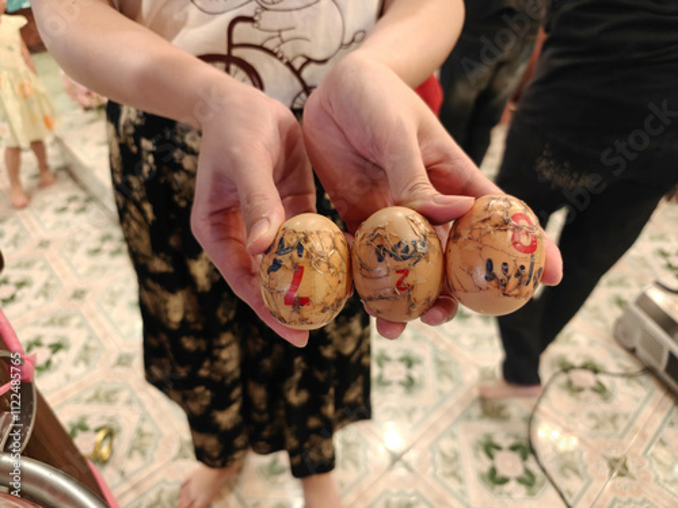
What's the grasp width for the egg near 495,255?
I'd put it at 0.045 meters.

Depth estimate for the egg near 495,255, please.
Close to 0.291 meters.

